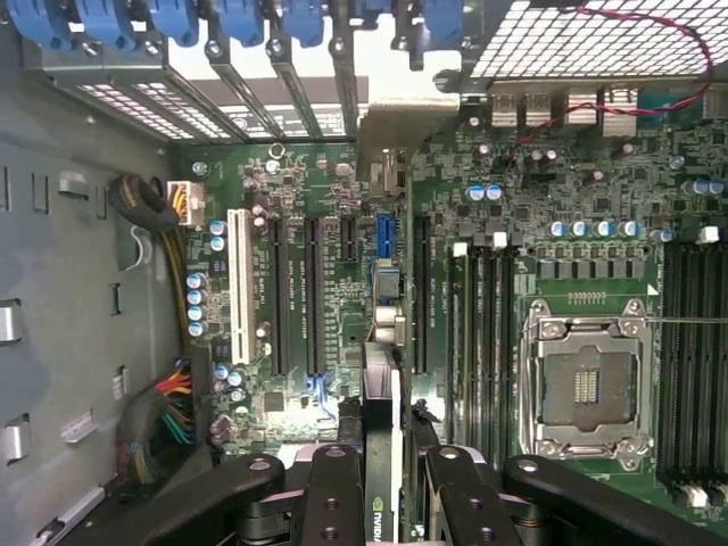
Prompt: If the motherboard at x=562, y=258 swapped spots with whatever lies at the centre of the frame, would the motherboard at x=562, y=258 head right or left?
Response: left

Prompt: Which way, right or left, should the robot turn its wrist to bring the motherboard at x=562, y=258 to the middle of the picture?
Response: right

